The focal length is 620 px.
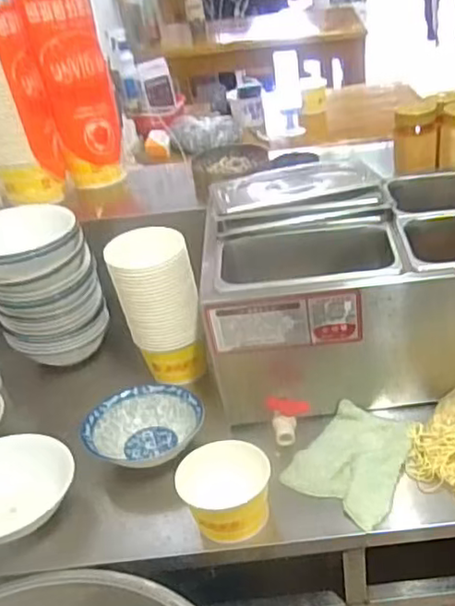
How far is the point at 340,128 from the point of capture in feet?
8.208

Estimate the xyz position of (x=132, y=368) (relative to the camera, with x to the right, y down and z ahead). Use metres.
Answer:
(-0.175, 0.134, 1.231)

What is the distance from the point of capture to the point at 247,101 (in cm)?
237.9

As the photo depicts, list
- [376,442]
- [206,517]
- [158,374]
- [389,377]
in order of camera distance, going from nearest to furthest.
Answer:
[206,517], [376,442], [389,377], [158,374]

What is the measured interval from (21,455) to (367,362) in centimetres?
52.2

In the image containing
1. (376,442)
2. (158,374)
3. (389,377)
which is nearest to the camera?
(376,442)

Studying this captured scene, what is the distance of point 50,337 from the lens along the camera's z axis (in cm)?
115.6

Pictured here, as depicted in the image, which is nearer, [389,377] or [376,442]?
[376,442]

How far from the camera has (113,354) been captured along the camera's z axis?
123.2 centimetres

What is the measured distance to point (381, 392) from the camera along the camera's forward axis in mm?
952

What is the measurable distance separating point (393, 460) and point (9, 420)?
2.191ft

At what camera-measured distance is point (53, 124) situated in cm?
128.2

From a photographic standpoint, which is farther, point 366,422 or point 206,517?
point 366,422

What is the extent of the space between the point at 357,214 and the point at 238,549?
54.7 cm

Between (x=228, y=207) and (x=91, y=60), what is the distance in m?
0.413

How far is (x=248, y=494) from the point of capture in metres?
0.756

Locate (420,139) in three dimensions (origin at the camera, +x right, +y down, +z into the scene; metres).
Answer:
(0.352, -0.279, 1.178)

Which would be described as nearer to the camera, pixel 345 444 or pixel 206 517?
pixel 206 517

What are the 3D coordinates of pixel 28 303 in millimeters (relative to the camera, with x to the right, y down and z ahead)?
(-318, 17, 1114)

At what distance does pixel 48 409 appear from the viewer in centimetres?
116.4

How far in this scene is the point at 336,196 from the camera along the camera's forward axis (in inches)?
42.01

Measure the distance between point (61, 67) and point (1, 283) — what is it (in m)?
0.408

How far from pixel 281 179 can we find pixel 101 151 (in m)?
0.395
